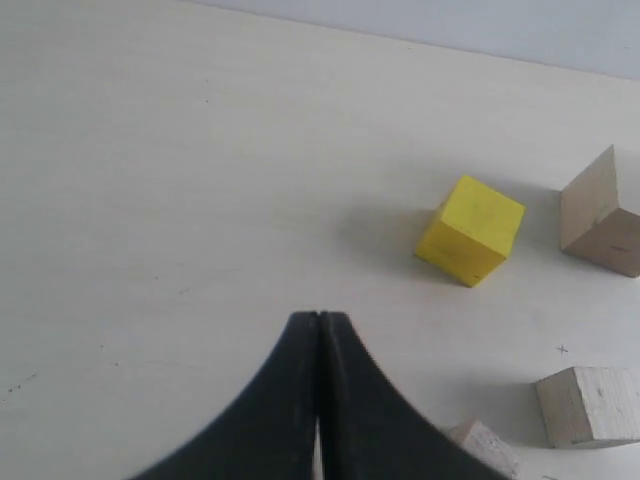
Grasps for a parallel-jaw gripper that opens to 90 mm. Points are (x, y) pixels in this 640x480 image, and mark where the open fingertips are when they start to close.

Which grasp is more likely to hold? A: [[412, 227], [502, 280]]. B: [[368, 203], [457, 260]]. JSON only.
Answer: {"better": "A", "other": "finger_hits_object"}

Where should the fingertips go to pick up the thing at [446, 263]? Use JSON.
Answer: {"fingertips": [[416, 221], [511, 251]]}

